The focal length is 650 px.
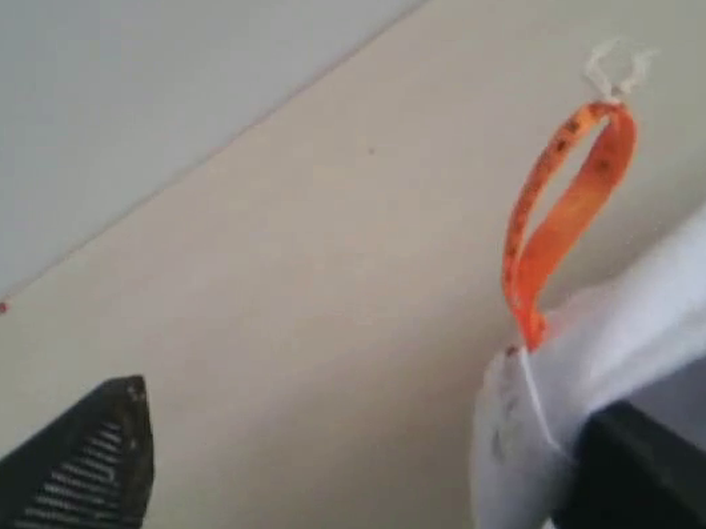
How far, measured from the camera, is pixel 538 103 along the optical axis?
232 mm

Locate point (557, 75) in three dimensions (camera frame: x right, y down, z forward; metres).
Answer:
(0.072, -0.066, 0.232)

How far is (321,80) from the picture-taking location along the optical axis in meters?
0.276

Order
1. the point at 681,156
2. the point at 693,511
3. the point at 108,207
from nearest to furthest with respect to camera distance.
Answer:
the point at 693,511
the point at 681,156
the point at 108,207

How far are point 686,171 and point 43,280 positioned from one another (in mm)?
273

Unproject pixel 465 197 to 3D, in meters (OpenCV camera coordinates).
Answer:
(0.040, -0.024, 0.233)

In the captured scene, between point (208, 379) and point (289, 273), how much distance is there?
0.052m

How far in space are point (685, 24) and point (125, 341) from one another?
24.1cm

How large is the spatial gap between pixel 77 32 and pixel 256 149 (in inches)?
3.35

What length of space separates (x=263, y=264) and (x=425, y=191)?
0.071 meters

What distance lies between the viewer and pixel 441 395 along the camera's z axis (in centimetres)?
21.7

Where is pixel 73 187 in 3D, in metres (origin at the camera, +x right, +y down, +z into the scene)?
(-0.120, -0.033, 0.279)

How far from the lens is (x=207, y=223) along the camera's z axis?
0.916ft

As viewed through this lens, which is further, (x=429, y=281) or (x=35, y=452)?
(x=429, y=281)

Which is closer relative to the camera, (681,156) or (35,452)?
(35,452)

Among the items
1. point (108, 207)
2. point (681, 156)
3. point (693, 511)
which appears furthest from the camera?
point (108, 207)

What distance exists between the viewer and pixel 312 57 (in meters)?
0.273

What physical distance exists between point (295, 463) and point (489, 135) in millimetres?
135

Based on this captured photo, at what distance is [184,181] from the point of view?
0.956 feet

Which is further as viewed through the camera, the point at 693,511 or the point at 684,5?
the point at 684,5

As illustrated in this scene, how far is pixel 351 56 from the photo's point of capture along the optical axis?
274 millimetres

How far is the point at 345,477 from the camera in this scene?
0.731 ft

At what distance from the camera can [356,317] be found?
0.238 m
